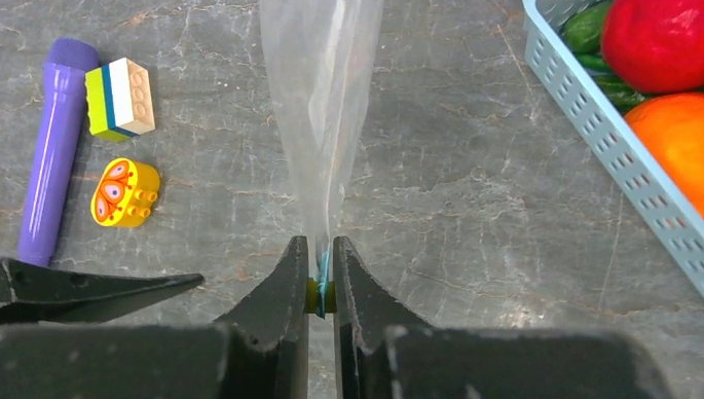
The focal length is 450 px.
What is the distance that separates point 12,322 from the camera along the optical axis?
0.190 meters

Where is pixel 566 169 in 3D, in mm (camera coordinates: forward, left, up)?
(329, -155, 22)

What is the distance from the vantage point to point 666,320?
0.304 metres

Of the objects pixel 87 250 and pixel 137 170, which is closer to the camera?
pixel 137 170

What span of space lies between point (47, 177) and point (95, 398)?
470 mm

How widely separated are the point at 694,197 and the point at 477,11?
203 millimetres

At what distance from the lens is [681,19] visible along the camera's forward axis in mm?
240

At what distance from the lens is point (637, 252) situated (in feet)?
1.024

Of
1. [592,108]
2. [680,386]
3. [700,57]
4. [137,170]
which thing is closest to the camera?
[700,57]

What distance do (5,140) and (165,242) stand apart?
24.5cm

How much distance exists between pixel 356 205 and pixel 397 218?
0.035 meters

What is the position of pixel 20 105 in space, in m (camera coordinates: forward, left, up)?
(0.467, 0.368, 0.104)

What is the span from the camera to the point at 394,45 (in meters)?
0.371

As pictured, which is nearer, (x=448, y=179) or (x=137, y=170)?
(x=448, y=179)

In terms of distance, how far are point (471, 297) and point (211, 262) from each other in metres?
0.220

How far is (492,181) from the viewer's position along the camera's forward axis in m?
0.340

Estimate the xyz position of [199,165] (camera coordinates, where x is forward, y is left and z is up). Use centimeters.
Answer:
(40.3, 14.1, 3.2)

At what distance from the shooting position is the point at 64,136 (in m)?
0.414

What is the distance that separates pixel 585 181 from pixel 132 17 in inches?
17.58

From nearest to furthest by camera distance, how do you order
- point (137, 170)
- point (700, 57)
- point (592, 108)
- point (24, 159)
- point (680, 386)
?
point (700, 57) < point (592, 108) < point (680, 386) < point (137, 170) < point (24, 159)

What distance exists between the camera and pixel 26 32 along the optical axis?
0.478m

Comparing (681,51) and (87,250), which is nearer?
(681,51)

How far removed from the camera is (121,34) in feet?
1.453
